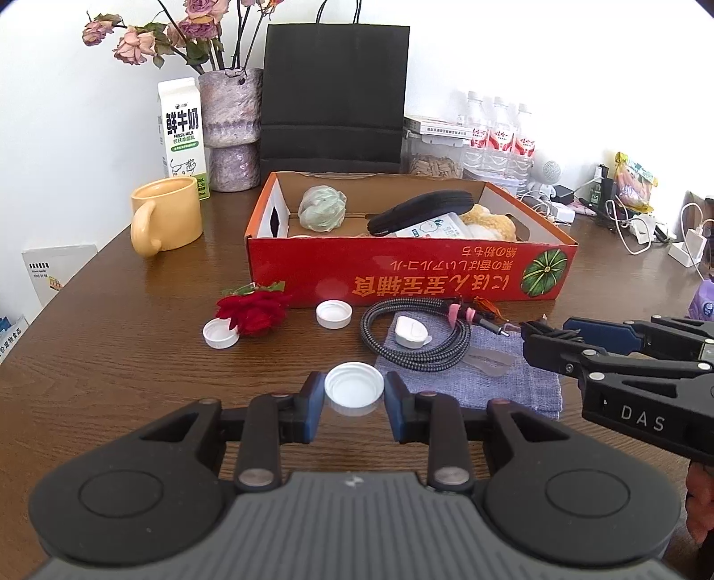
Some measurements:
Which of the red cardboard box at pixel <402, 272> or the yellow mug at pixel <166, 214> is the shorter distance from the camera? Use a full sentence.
Of the red cardboard box at pixel <402, 272> and the yellow mug at pixel <166, 214>, the camera is closer to the red cardboard box.

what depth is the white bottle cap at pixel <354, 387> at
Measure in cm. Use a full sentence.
The estimated depth of the white bottle cap at pixel <354, 387> from the camera is 14.0 cm.

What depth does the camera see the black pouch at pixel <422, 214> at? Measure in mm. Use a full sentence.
In camera coordinates, the black pouch at pixel <422, 214> has a depth of 324 mm.

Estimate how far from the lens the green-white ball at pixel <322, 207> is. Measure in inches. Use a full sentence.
The green-white ball at pixel <322, 207> sits 16.3 in from the camera.

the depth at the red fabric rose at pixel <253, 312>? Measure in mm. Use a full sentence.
The range from the camera to the red fabric rose at pixel <253, 312> is 238 mm.

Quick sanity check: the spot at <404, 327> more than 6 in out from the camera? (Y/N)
Y

